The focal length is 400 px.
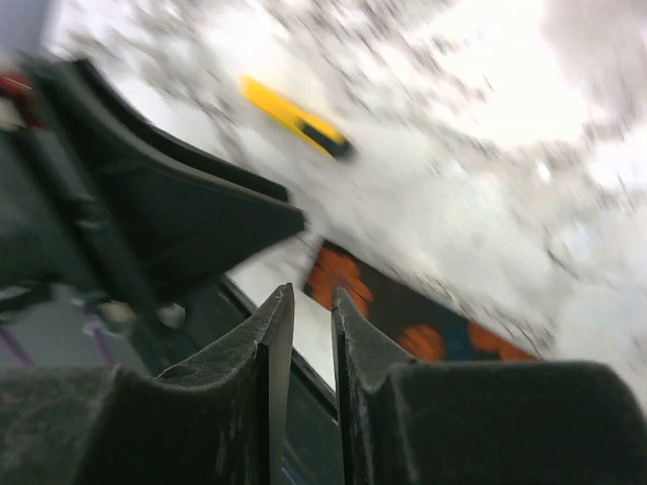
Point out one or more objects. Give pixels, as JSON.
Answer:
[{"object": "tie", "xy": [404, 314]}]

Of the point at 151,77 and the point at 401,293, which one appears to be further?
the point at 151,77

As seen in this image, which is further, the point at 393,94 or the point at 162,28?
the point at 162,28

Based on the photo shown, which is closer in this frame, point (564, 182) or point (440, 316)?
point (564, 182)

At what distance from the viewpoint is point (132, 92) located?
1.136 feet

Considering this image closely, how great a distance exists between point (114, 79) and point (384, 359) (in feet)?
1.278

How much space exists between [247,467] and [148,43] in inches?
13.90

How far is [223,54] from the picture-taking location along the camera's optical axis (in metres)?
0.284

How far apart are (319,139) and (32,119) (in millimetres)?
140

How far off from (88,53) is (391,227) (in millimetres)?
357

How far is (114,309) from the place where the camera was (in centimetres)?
15.6

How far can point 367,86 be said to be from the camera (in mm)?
226

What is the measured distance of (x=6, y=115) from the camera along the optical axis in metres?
0.124

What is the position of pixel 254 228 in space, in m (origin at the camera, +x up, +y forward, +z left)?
(0.008, 0.182, 0.033)

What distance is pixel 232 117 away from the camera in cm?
28.5

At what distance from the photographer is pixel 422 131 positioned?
0.695 feet

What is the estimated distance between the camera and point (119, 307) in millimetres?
157

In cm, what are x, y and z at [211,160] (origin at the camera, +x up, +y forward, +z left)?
(4.3, 20.1, 5.9)
